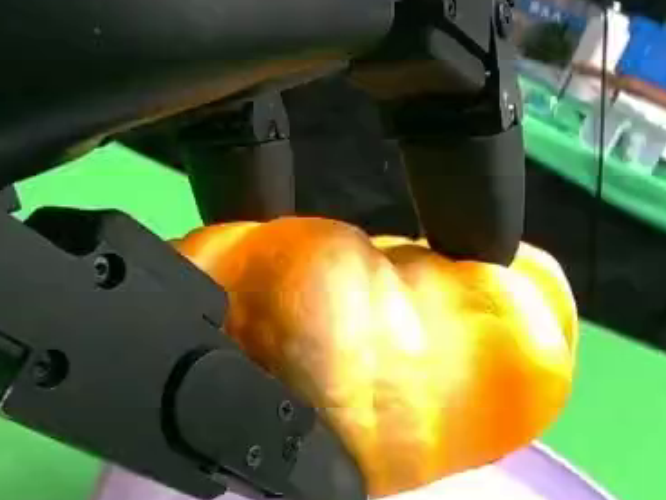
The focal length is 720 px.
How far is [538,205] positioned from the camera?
850mm

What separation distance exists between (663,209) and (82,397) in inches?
34.11

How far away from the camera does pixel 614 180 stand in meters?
0.84

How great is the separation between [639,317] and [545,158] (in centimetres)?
25.1

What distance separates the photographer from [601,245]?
861 mm

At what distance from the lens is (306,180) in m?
0.88

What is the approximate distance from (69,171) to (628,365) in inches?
14.86

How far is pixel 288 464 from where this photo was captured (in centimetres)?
11.3

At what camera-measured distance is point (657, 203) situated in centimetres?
83.5

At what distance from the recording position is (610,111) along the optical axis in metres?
0.85

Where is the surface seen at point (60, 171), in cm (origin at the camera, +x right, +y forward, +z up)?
(-15.4, 42.3, 4.5)

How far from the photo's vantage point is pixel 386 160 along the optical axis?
33.37 inches

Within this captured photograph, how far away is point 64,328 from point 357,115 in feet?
2.55

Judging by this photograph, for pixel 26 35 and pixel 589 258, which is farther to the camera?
pixel 589 258

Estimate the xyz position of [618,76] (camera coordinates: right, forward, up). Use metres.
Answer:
(0.399, 0.961, 0.244)

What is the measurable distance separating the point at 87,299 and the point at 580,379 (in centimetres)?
38.1

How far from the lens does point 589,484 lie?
261 millimetres

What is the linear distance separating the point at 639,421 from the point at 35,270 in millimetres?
386

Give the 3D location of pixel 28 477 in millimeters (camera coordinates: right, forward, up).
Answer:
(-85, 210, -64)
